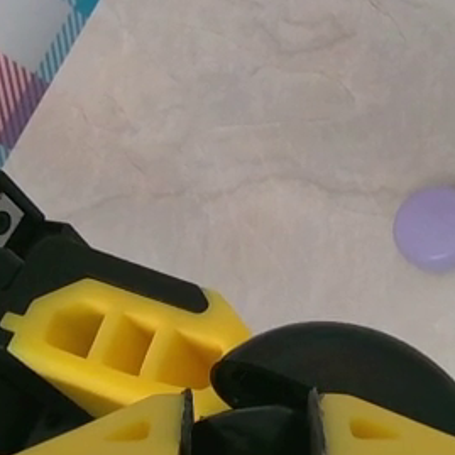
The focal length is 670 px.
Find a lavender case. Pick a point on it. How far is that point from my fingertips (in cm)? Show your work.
Where the fingertips would meet: pixel (251, 432), depth: about 9.3 cm
Lavender case: pixel (438, 227), depth: about 37.3 cm
Ahead = object depth - fingertip depth = 37.3 - 9.3 = 28.0 cm
Right of the fingertips: about 11.0 cm
Down from the fingertips: about -0.9 cm
Total distance = sqrt(ahead^2 + right^2 + down^2) = sqrt(28.0^2 + 11.0^2 + (-0.9)^2) = 30.1 cm
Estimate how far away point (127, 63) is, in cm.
63.1
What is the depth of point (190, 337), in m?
0.124
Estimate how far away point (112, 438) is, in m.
0.076
